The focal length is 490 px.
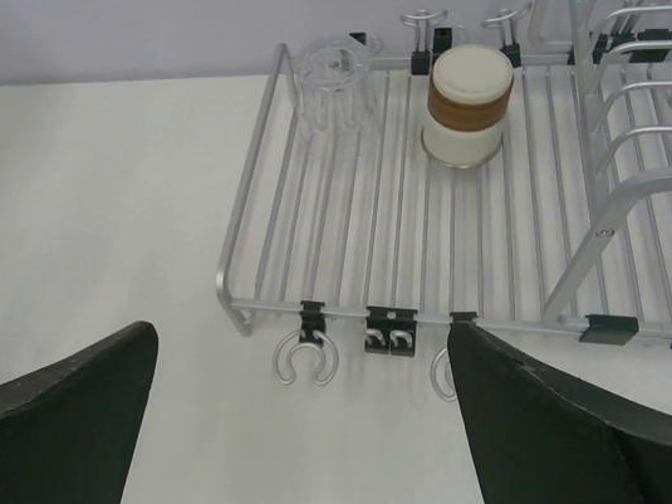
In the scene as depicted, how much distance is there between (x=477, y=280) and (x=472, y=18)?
0.988 feet

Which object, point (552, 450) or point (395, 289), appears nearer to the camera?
point (552, 450)

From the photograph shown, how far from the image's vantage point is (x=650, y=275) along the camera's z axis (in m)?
0.442

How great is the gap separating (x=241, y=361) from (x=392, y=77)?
378mm

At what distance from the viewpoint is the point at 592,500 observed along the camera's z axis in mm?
73

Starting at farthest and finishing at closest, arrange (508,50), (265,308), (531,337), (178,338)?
(508,50), (178,338), (531,337), (265,308)

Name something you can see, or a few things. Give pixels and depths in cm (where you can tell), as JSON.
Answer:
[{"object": "upturned brown cup", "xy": [467, 103], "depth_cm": 41.0}, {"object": "upturned clear cup", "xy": [337, 74]}]

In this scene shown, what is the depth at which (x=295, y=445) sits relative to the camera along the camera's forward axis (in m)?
0.403

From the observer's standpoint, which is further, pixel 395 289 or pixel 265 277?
pixel 265 277

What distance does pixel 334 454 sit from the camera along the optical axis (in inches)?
15.60

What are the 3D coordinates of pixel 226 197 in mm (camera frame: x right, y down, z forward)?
(-121, -60, 542)

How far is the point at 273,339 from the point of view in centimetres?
45.2

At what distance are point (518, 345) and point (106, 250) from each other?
1.402 ft

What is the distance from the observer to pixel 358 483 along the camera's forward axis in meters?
0.384

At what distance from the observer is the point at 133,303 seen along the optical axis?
1.602 ft

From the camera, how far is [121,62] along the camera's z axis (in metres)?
0.649

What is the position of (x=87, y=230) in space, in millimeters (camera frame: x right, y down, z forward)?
(-282, -24, 543)

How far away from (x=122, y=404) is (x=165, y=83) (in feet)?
2.034
